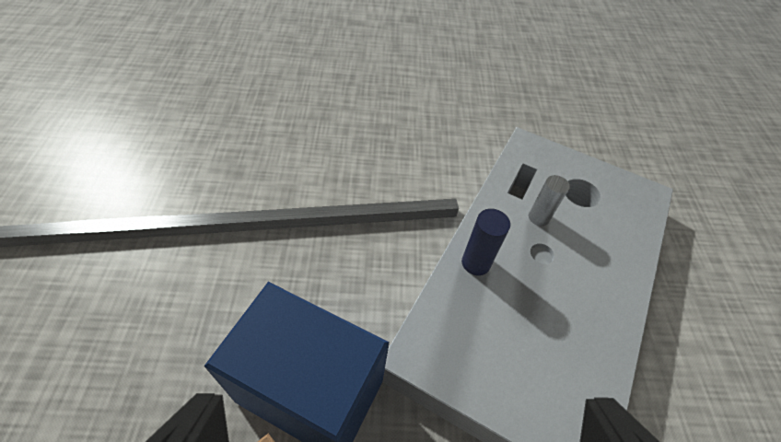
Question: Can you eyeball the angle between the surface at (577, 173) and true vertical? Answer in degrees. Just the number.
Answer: 90

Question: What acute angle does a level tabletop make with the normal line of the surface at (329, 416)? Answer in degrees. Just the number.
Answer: 90

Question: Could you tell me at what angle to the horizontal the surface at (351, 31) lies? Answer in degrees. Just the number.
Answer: 0

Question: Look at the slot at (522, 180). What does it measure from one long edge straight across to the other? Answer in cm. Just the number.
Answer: 1

